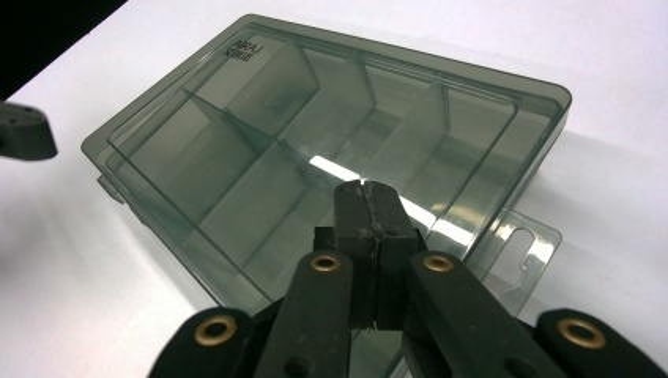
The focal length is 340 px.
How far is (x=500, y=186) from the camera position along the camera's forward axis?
11.4 centimetres

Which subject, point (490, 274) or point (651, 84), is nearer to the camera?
point (490, 274)

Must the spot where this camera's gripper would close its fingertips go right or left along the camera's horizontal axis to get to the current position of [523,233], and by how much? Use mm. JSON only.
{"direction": "right", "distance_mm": 53}

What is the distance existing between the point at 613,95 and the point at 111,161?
10.39 inches

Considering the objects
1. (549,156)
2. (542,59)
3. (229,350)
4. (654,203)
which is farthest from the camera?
(542,59)

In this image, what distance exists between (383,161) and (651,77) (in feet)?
0.444

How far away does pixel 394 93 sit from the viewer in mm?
185

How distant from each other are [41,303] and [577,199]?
0.306 metres

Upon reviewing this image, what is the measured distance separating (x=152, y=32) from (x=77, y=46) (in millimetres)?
132

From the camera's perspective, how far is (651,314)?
0.384ft

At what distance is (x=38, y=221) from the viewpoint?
263 mm

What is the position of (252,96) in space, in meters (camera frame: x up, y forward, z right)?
(0.053, 0.197, -0.046)

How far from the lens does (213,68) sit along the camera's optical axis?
0.222 meters

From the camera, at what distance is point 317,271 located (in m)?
0.070

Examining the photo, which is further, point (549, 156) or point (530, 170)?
point (549, 156)

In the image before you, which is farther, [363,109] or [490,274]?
[363,109]

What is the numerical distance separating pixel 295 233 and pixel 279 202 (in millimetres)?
18

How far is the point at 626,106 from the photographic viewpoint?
157 mm

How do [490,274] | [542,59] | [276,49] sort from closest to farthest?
[490,274] → [542,59] → [276,49]

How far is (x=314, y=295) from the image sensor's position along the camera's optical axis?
0.063m

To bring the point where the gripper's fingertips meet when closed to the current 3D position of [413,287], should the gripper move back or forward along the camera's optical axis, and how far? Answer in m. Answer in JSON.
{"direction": "back", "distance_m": 0.042}

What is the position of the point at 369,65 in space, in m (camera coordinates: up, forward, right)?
(0.065, 0.179, 0.019)

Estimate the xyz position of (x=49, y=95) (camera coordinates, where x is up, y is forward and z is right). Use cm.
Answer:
(10.5, 37.8, -31.5)

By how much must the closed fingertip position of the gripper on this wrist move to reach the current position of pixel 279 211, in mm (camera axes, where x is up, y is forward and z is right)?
(-4, 69, -37)

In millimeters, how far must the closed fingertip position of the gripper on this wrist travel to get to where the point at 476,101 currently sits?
79

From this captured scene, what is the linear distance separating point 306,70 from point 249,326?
0.188 metres

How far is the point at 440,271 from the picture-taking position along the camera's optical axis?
0.228 feet
